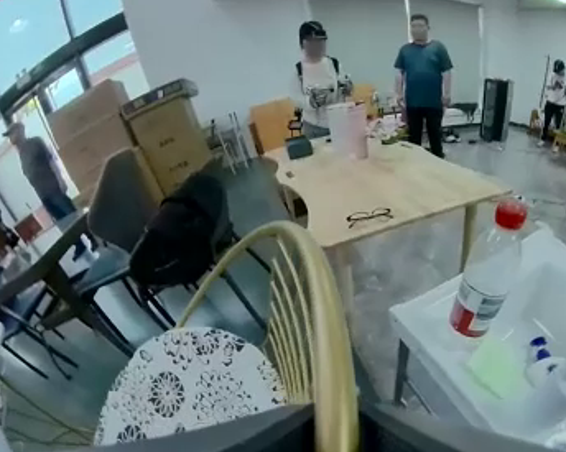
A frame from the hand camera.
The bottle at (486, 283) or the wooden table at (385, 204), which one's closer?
Looks like the bottle.
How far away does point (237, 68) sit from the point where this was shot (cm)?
Depth: 366.0 cm.
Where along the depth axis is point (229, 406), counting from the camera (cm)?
Approximately 32.3 cm.
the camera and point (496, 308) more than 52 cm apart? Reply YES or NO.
NO.
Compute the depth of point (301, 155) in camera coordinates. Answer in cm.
Its depth is about 164.0 cm.
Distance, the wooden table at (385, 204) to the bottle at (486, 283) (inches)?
I get 23.7 in.
